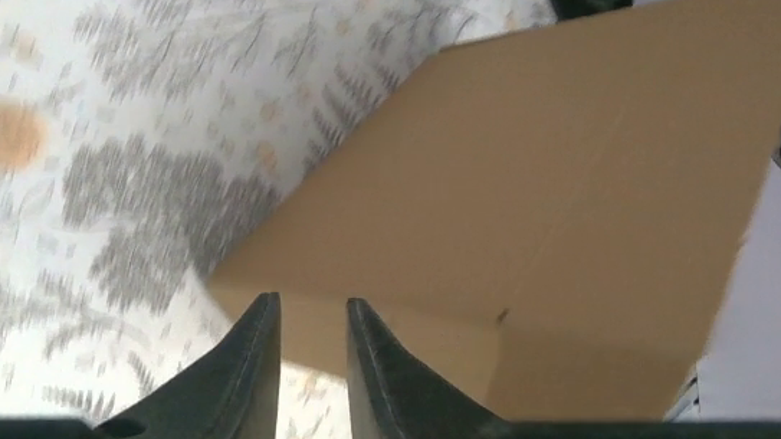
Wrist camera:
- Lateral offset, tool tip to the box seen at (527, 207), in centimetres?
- Right by 8.3 cm.
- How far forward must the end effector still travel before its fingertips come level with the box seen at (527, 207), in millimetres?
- 84 mm.
